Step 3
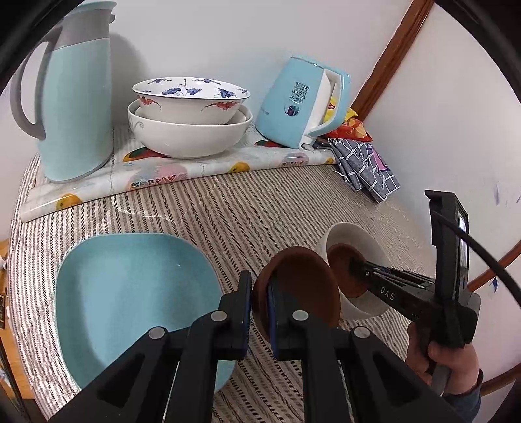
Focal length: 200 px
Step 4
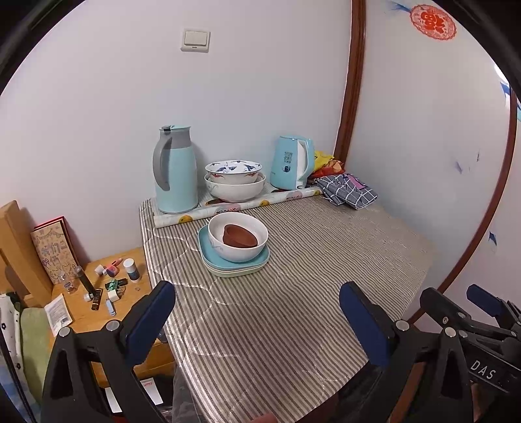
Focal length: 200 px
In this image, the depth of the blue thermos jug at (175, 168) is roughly 46.9 centimetres.
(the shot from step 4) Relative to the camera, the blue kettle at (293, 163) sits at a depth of 67.8 centimetres.
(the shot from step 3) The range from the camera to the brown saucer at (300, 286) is 13.3 centimetres.
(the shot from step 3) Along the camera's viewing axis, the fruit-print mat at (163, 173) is 22.3 centimetres out.
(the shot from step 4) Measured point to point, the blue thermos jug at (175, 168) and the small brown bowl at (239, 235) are 24.8 centimetres apart.
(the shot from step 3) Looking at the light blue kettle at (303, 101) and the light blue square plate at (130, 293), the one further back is the light blue kettle.
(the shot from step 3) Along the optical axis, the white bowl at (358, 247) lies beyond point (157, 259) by 8.5 centimetres.
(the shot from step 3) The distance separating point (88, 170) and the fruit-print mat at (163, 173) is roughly 11.4 centimetres.
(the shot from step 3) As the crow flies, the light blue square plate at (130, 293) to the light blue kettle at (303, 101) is 40.3 centimetres.
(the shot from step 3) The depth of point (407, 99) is 46.3 centimetres.
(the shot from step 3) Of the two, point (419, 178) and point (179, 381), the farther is point (419, 178).
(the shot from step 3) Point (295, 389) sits 14.9 centimetres from the camera.
